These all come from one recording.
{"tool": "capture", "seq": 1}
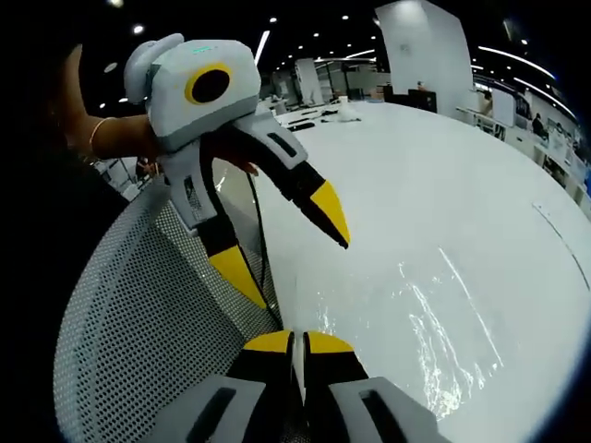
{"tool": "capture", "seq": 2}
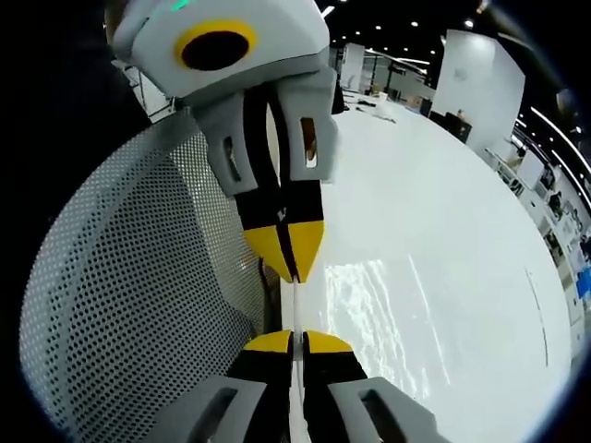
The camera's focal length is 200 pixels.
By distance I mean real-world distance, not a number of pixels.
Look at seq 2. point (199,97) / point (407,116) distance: 1294 mm.
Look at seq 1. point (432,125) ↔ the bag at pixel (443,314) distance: 898 mm.
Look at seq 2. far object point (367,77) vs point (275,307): Point (367,77).
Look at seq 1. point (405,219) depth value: 251 mm.
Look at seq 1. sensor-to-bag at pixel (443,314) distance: 144 mm.
